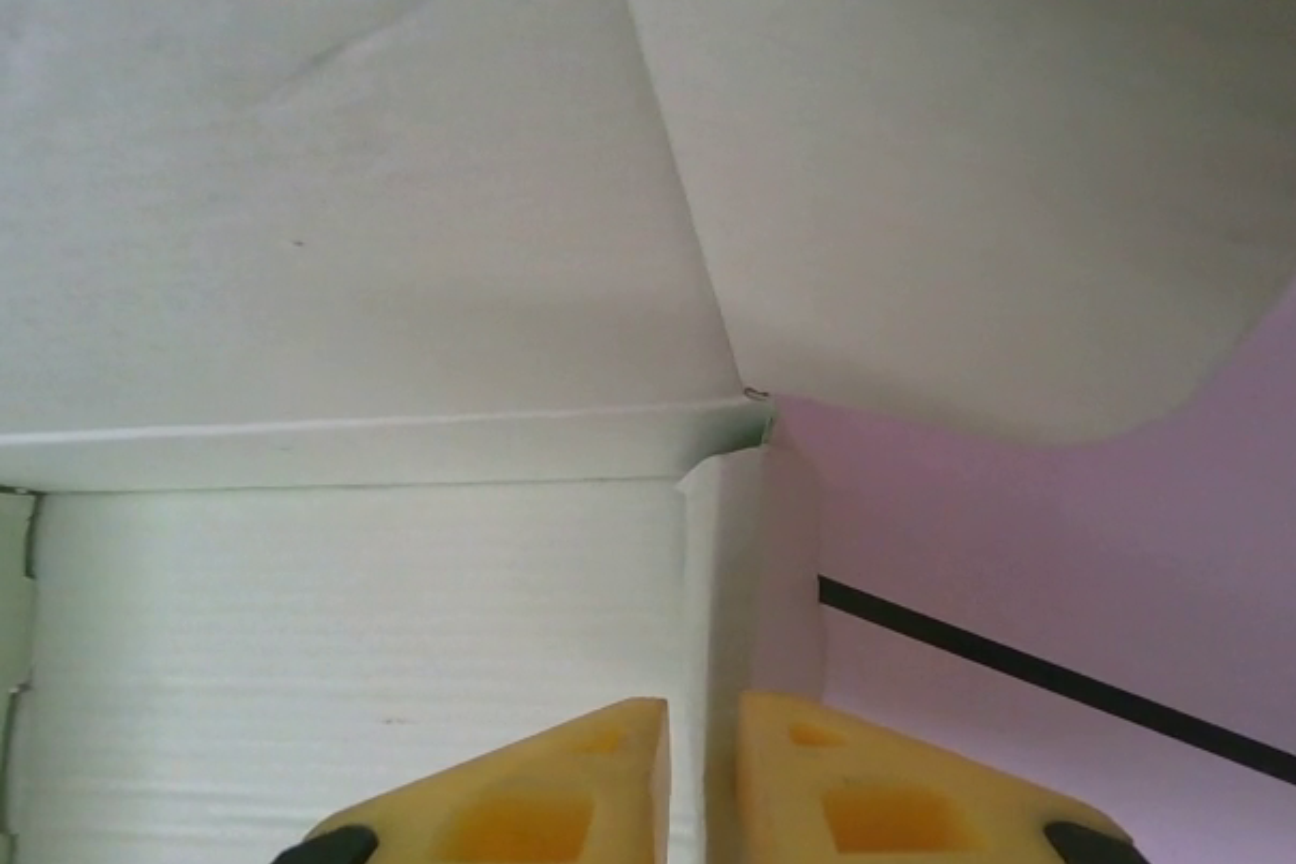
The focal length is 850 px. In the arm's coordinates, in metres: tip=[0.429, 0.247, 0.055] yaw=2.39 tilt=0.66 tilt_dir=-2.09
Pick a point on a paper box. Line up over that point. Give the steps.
Paper box: pixel (421, 224)
Going straight down, the gripper lands at: (715, 727)
Gap right in the image ~ -0.055 m
Gap up in the image ~ 0.080 m
Image right, in the arm's axes = (cos(yaw), sin(yaw)) = (cos(2.39), sin(2.39)) = (-0.731, 0.683)
Image up, in the arm's axes = (-sin(yaw), cos(yaw)) = (-0.683, -0.731)
Move = gap right * image right + gap up * image up = -0.055 * (-0.731, 0.683) + 0.080 * (-0.683, -0.731) = (-0.014, -0.096) m
Target = tip + move = (0.429, 0.247) + (-0.014, -0.096) = (0.415, 0.151) m
Distance to move = sqrt((-0.014)**2 + (-0.096)**2) = 0.097 m
Lined up before moving (within 0.02 m)? 0.097 >= 0.02, so no
